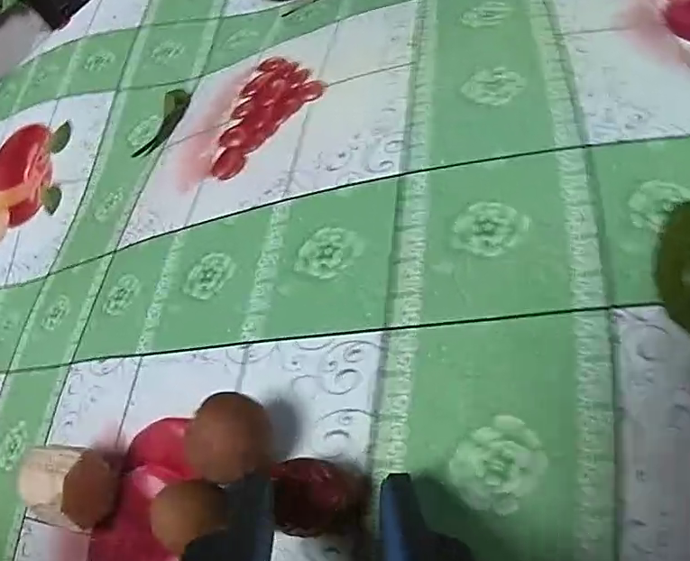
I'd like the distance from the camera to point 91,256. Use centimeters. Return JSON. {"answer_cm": 25.1}
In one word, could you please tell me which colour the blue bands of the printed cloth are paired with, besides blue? White (the bands are actually green, not blue).
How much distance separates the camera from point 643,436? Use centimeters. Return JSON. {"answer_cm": 10.5}
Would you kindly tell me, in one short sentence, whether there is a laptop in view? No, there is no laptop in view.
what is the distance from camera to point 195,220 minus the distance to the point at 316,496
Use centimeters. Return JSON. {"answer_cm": 10.2}
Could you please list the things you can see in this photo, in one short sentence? A patterned tablecloth, a few round brownish items, a dark red item, a pale cylindrical item, a green chili-like item, a partly visible green item and the dark gripper tips are in view.
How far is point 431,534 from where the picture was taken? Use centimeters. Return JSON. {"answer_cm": 9.1}
